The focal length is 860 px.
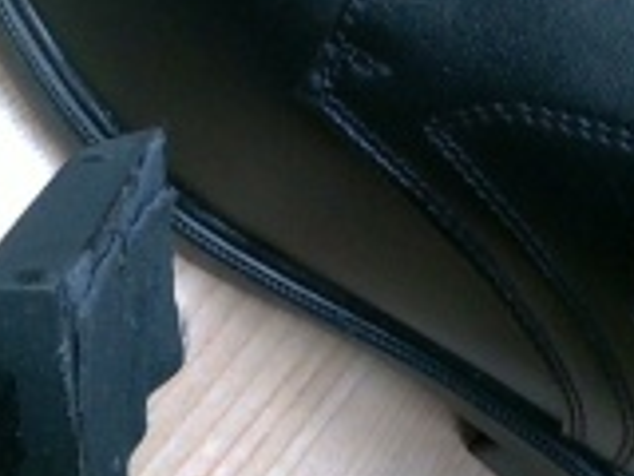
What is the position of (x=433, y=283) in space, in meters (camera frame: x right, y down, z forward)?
(0.019, 0.007, 0.143)

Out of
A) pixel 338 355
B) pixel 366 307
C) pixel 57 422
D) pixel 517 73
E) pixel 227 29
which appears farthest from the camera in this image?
pixel 338 355

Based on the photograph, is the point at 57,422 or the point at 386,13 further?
the point at 386,13

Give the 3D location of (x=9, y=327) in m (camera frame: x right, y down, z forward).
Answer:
(-0.026, 0.007, 0.073)

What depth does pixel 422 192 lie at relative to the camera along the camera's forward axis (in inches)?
5.19

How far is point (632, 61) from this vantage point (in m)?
0.098

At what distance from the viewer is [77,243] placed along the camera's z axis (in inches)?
3.10

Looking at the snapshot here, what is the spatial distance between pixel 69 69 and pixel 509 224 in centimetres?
9.1

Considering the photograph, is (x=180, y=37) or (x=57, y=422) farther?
(x=180, y=37)

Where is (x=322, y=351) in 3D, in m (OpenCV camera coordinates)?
(0.001, 0.023, 0.180)

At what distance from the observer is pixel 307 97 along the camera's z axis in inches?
5.26

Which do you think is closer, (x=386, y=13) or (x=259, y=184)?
(x=386, y=13)

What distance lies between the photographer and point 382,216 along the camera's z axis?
0.457 feet

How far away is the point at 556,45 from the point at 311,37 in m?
0.039

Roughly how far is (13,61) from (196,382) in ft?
0.232

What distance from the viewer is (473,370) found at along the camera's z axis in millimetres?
157

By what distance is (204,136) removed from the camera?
0.152 meters

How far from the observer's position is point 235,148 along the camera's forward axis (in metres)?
0.149

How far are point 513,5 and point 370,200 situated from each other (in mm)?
44

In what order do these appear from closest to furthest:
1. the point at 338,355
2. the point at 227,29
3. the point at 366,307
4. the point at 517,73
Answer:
the point at 517,73 < the point at 227,29 < the point at 366,307 < the point at 338,355

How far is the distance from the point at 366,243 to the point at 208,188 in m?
0.033

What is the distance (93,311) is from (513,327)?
0.079 meters

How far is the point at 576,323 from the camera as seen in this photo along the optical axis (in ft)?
0.375
